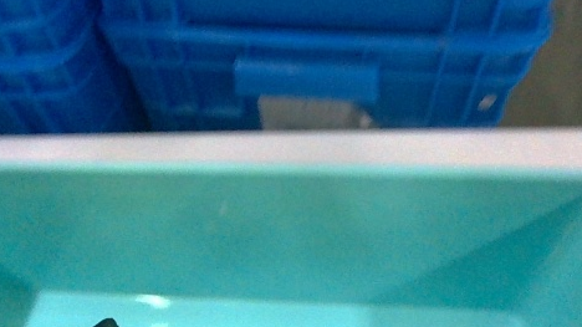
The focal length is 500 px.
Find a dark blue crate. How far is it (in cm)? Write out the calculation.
Pixel: (202, 78)
Endpoints: (131, 77), (517, 81)
Size in pixels = sqrt((517 - 131)^2 + (81 - 77)^2) = 386 px
Physical size: about 29.0 cm
Distance from the camera = focal length * physical size / size in pixels = 500 * 29.0 / 386 = 37.6 cm
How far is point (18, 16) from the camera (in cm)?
32.5
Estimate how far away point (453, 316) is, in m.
0.272
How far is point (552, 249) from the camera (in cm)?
21.9
